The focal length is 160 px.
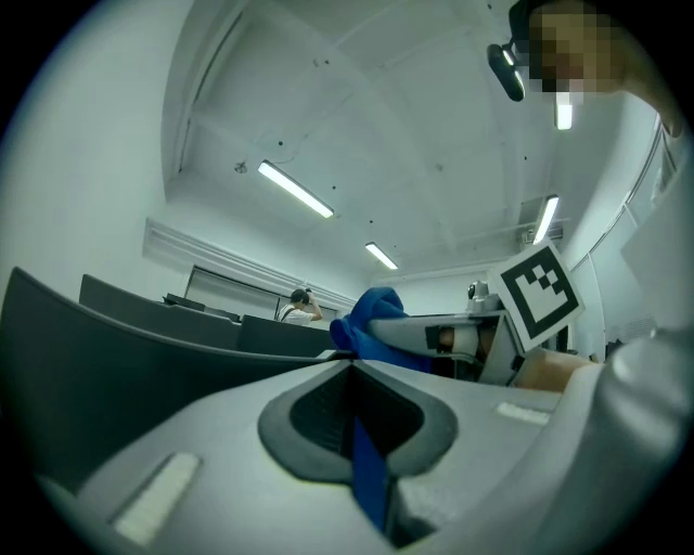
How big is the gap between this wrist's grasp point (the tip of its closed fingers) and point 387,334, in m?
0.049

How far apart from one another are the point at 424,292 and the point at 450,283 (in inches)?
26.04

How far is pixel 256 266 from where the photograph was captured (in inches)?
100.09

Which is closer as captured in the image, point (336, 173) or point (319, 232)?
point (336, 173)

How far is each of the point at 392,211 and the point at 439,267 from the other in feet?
6.411

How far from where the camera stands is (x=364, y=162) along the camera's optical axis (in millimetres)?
2086

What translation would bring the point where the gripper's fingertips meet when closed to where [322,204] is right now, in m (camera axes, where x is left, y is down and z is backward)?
(0.370, -1.118, -2.066)

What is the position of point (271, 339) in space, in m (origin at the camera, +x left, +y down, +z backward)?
(0.144, 0.114, -0.282)

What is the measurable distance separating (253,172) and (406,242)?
335.6cm

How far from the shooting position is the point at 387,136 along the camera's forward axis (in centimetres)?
168.2

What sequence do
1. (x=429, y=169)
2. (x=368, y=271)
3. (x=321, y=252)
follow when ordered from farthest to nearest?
(x=368, y=271) → (x=321, y=252) → (x=429, y=169)

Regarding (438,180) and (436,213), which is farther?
(436,213)

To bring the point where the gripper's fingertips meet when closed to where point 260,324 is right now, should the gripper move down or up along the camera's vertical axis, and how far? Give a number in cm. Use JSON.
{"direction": "down", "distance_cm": 2.8}

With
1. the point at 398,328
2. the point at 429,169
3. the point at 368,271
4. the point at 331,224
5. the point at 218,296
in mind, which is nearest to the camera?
the point at 398,328

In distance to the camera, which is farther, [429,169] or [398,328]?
[429,169]

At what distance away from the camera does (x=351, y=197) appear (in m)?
2.724

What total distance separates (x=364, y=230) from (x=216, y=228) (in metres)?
2.847

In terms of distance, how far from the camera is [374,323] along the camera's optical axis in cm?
16.3

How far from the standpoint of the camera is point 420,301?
12.540 feet

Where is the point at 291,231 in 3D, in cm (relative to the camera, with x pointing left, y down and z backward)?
(122.7, -103.8, -334.0)

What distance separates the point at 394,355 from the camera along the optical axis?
0.468ft

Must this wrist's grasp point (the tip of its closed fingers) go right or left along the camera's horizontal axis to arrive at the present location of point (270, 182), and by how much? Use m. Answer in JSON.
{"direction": "left", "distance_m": 1.333}

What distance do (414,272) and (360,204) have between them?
2.318 meters

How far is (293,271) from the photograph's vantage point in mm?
3273

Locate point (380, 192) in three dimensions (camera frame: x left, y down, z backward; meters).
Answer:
(-0.536, -1.476, -2.550)

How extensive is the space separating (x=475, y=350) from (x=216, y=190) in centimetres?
367.1

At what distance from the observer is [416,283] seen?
4069 mm
